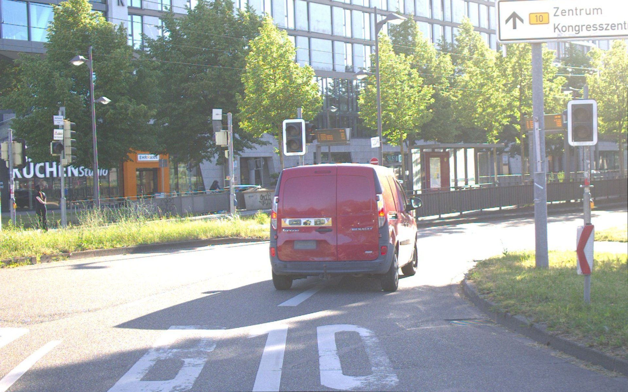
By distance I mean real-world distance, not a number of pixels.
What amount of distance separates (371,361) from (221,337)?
6.96 feet

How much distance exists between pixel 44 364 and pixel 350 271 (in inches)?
227

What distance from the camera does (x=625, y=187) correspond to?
47.8m

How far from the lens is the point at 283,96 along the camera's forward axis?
155 feet

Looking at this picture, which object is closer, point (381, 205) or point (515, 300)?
point (515, 300)

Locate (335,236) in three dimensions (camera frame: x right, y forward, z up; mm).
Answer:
(315, 14748, -589)

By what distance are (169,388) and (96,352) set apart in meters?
2.07

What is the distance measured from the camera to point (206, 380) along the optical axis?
29.1ft

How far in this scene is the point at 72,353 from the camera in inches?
408

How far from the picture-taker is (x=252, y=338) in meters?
11.3

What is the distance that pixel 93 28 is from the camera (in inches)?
2162

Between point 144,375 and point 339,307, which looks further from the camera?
point 339,307

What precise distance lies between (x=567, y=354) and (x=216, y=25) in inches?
2078

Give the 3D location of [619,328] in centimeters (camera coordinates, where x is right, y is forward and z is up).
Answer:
(273, 996, -121)

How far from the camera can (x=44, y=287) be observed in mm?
16363

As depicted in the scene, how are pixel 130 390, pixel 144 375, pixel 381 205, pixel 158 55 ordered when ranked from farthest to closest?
pixel 158 55 → pixel 381 205 → pixel 144 375 → pixel 130 390

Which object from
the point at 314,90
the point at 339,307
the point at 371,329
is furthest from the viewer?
the point at 314,90

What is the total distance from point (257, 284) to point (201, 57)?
148ft

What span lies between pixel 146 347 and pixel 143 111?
44.3m

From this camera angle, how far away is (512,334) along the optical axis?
1128cm

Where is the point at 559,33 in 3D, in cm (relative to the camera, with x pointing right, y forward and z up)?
(381, 1726, 243)

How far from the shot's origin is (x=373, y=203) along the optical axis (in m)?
14.7

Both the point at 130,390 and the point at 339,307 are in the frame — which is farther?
the point at 339,307
